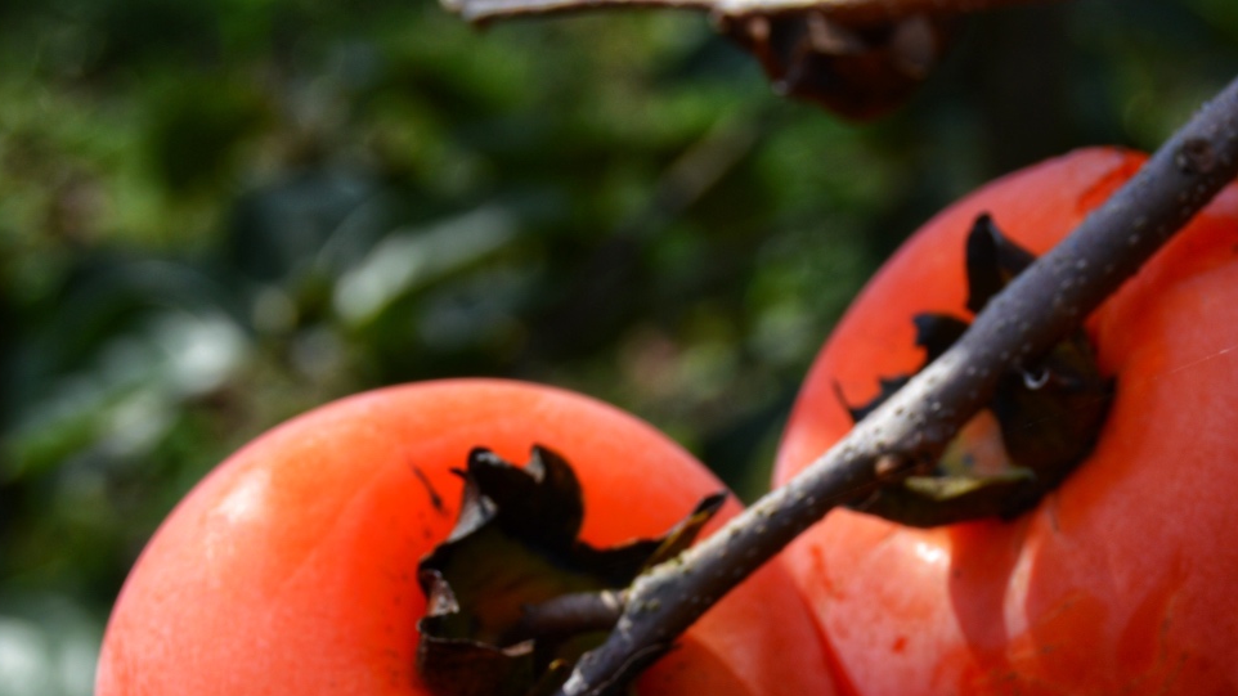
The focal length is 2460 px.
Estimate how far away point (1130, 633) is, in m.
0.242
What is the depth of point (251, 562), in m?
0.248
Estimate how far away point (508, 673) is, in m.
0.242
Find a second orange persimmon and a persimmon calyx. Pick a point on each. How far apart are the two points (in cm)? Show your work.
Second orange persimmon: pixel (1165, 533), depth ≈ 24.1 cm
Persimmon calyx: pixel (1008, 421), depth ≈ 24.5 cm
Gap in the image plane ≈ 1.9 cm
Depth gap = 24.5 - 24.1 = 0.4 cm
Total distance = sqrt(gap in the image plane^2 + depth gap^2) = sqrt(1.9^2 + 0.4^2) = 1.9 cm
